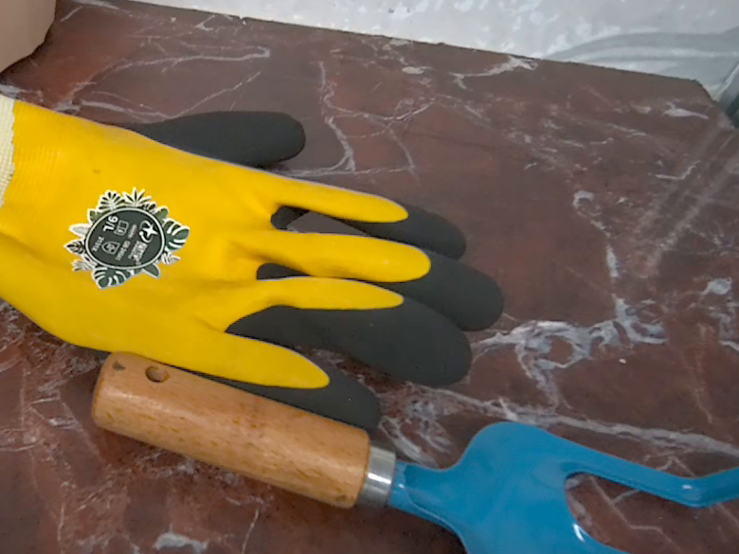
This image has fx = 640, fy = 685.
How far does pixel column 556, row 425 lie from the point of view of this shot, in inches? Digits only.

9.6

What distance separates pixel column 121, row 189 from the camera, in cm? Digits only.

22.8

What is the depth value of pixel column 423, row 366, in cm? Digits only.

21.7

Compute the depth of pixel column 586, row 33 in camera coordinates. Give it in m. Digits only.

0.474

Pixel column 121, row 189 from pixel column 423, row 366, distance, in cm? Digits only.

12.2

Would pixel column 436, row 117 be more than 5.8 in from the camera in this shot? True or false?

true

